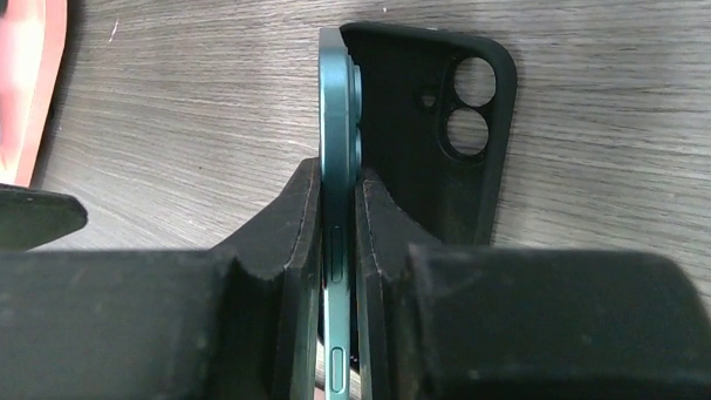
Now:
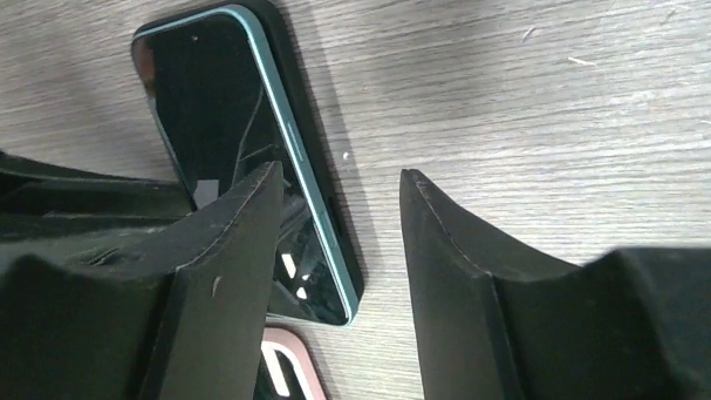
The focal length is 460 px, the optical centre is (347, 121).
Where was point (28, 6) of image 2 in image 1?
[241, 10]
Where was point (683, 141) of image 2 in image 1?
out of view
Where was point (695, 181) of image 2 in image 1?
out of view
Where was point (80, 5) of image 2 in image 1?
[289, 20]
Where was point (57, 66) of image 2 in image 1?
[248, 72]
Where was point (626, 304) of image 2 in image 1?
on the gripper
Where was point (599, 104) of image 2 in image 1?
out of view
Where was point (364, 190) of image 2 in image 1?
hidden
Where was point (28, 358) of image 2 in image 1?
on the gripper
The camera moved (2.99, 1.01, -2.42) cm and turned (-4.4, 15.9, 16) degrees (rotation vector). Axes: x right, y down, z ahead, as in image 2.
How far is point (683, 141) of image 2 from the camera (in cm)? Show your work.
Same point in image 1: out of view, so can't triangulate
Depth ≈ 14.8 cm
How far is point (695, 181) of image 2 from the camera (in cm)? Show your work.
Same point in image 1: out of view, so can't triangulate
Depth ≈ 15.2 cm
